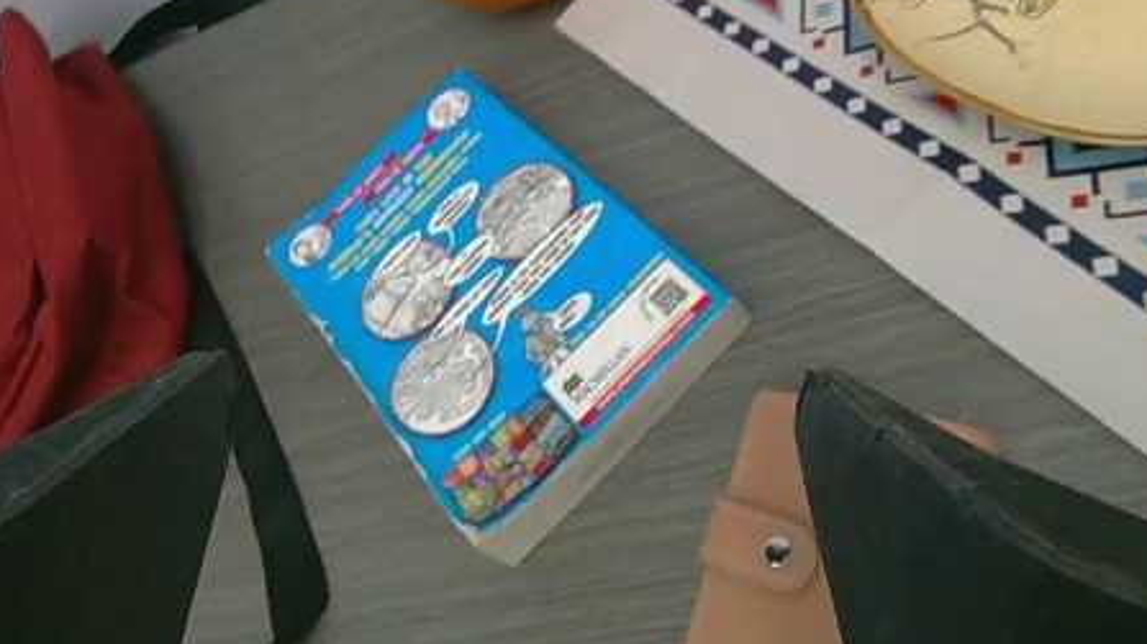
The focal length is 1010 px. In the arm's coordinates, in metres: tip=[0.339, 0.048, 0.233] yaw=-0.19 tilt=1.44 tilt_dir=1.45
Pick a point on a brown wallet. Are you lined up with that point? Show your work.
Brown wallet: pixel (796, 591)
Going straight down, the gripper lands at: (868, 633)
Offset right in the image ≈ -0.016 m
Offset up in the image ≈ 0.011 m
Image right, in the arm's axes = (cos(yaw), sin(yaw)) = (cos(-0.19), sin(-0.19)) = (0.982, -0.189)
Image up, in the arm's axes = (-sin(yaw), cos(yaw)) = (0.189, 0.982)
Move = offset right × image right + offset up × image up = -0.016 × (0.982, -0.189) + 0.011 × (0.189, 0.982) = (-0.014, 0.014) m
Goal = tip + move = (0.339, 0.048) + (-0.014, 0.014) = (0.325, 0.062) m
Length of the move = √((-0.014)² + 0.014²) = 0.01980 m
Lined up (within 0.02 m)? 0.01980 < 0.02, so yes
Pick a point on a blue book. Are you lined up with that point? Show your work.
Blue book: pixel (499, 311)
Going straight down, the gripper lands at: (868, 633)
Offset right in the image ≈ -0.118 m
Offset up in the image ≈ 0.130 m
Image right, in the arm's axes = (cos(yaw), sin(yaw)) = (cos(-0.19), sin(-0.19)) = (0.982, -0.189)
Image up, in the arm's axes = (-sin(yaw), cos(yaw)) = (0.189, 0.982)
Move = offset right × image right + offset up × image up = -0.118 × (0.982, -0.189) + 0.130 × (0.189, 0.982) = (-0.091, 0.150) m
Goal = tip + move = (0.339, 0.048) + (-0.091, 0.150) = (0.248, 0.198) m
Length of the move = √((-0.091)² + 0.150²) = 0.175 m
Lined up (within 0.02 m)? 0.175 ≥ 0.02, so no
